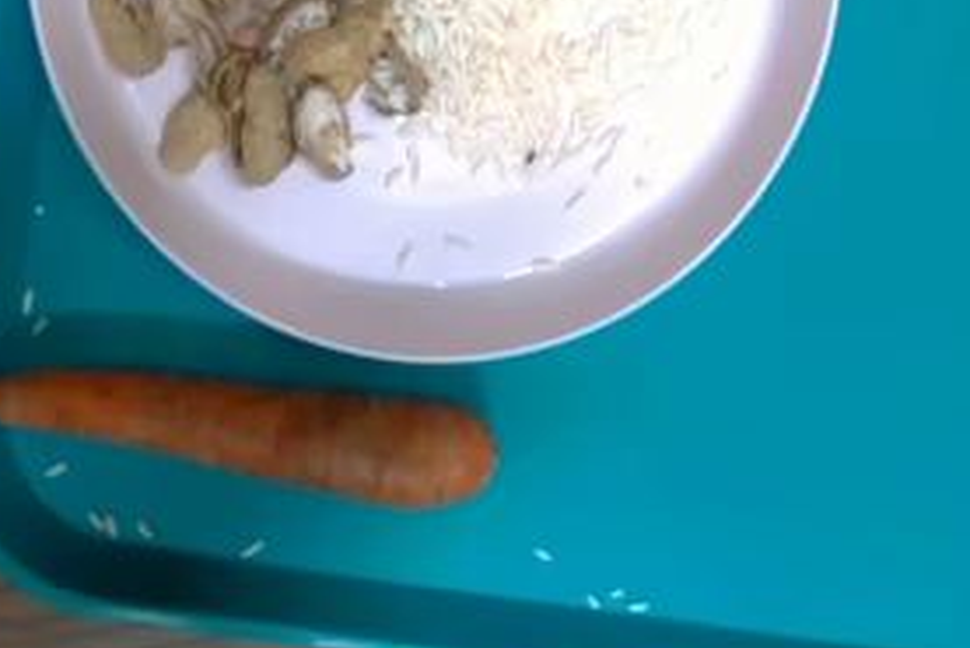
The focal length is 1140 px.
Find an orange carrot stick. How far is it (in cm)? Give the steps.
Location: (390, 450)
Edges: (228, 468), (238, 384)
Size in pixels = √((238 − 228)² + (468 − 384)²) = 85 px
Actual size ≈ 2.0 cm
Distance = focal length × actual size ÷ size in pixels = 1140 × 2.0 ÷ 85 = 26.8 cm
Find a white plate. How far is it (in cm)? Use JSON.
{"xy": [460, 267], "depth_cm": 29.0}
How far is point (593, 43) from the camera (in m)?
0.278
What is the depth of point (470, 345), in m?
0.283
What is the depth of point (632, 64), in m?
0.281
